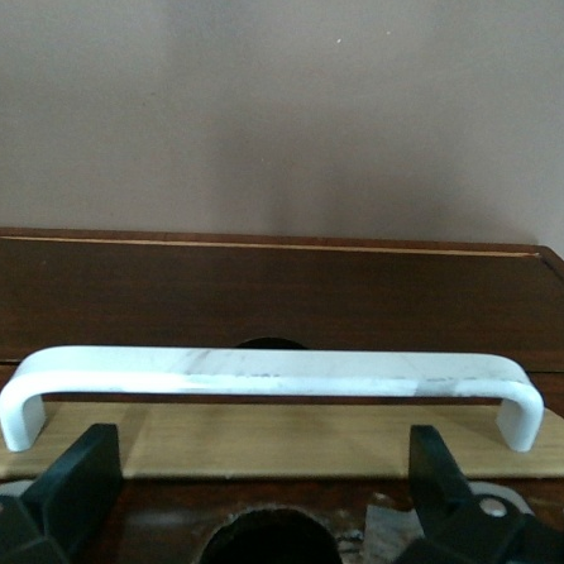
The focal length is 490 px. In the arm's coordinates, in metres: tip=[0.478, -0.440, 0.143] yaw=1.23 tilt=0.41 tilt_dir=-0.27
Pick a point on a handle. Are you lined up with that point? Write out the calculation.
Handle: pixel (71, 368)
Where the gripper would land: (265, 451)
Offset right in the picture ≈ -0.053 m
Offset up in the picture ≈ 0.042 m
Picture right, in the arm's axes = (cos(yaw), sin(yaw)) = (cos(1.23), sin(1.23)) = (0.334, 0.942)
Picture up, in the arm's axes = (-sin(yaw), cos(yaw)) = (-0.942, 0.334)
Move = offset right × picture right + offset up × picture up = -0.053 × (0.334, 0.942) + 0.042 × (-0.942, 0.334) = (-0.057, -0.036) m
Target = tip + move = (0.478, -0.440) + (-0.057, -0.036) = (0.421, -0.476) m
Distance to move = √((-0.057)² + (-0.036)²) = 0.067 m
Lined up (within 0.02 m)? 0.067 ≥ 0.02, so no
